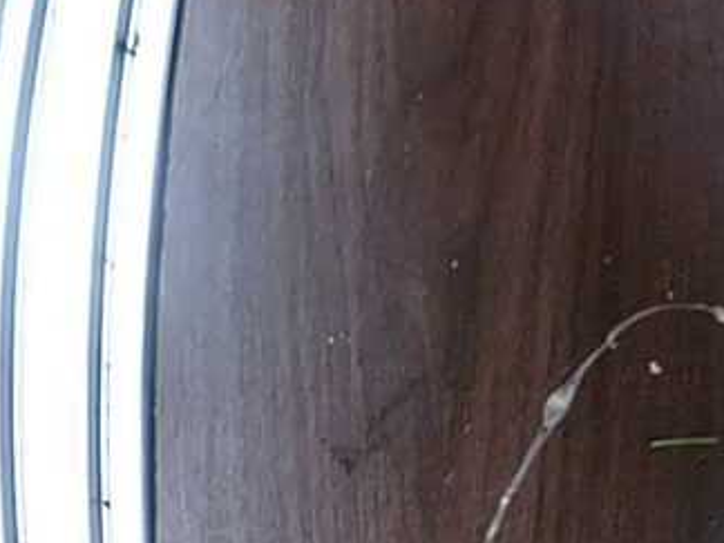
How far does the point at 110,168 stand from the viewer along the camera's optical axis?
0.219 meters

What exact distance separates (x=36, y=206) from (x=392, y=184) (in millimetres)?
109

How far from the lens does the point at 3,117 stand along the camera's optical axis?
216 millimetres

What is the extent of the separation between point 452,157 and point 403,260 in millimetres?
34

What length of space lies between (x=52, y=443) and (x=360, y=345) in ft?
0.328

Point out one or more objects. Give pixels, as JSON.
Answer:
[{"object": "thin pale beaded string", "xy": [559, 401]}]

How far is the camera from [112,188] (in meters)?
0.219

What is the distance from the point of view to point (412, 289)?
22.4cm

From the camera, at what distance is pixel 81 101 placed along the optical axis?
0.218 metres

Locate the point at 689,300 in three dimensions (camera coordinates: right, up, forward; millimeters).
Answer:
(105, -10, 229)

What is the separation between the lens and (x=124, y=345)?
218 mm

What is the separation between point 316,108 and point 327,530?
12.7 cm

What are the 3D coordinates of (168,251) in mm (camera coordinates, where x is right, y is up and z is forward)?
(-57, 6, 220)

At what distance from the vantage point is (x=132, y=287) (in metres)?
0.219

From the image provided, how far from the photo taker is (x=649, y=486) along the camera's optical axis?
0.744 ft
